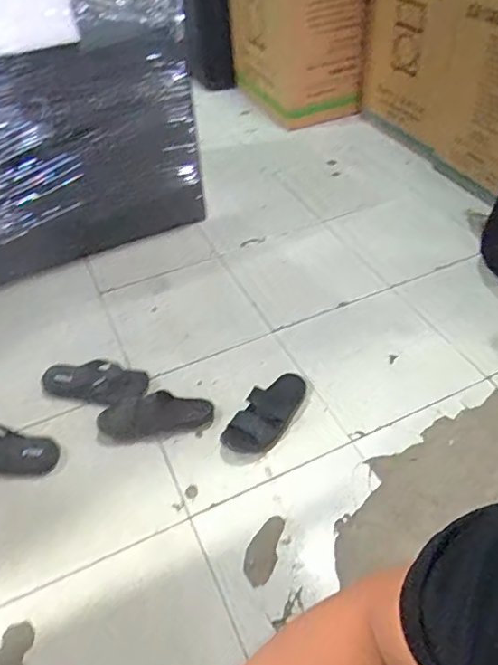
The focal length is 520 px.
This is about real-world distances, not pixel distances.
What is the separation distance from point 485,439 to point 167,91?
127.5 centimetres

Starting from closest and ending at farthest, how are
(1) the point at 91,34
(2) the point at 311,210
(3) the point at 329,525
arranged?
(3) the point at 329,525 → (1) the point at 91,34 → (2) the point at 311,210

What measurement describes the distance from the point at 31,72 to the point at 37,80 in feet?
0.08

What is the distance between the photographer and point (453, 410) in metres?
1.24

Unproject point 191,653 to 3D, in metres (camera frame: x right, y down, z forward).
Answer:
(-0.103, 0.569, 0.927)

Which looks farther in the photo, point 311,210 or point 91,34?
point 311,210

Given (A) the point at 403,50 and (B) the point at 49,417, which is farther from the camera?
(A) the point at 403,50

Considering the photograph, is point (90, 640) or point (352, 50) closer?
point (90, 640)

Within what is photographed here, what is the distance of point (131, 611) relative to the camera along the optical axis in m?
0.98

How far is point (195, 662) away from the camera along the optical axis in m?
0.92

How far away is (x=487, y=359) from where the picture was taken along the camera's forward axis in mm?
1378

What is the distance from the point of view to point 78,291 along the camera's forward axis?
1.64 m

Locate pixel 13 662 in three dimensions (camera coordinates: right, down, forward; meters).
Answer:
(-0.416, 0.582, 0.924)

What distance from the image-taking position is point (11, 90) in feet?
4.52

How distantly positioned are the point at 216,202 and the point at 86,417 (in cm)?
93.3

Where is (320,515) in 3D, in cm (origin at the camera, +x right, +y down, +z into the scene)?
(14.9, 38.0, 108.5)

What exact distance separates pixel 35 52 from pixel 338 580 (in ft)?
4.69

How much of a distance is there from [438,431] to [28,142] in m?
1.34

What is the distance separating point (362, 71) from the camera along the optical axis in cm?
219.7

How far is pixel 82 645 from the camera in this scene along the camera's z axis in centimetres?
94.2

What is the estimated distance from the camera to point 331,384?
1.35 meters

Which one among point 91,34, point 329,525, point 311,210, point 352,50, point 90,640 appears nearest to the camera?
point 90,640

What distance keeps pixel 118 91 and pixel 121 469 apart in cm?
104.3
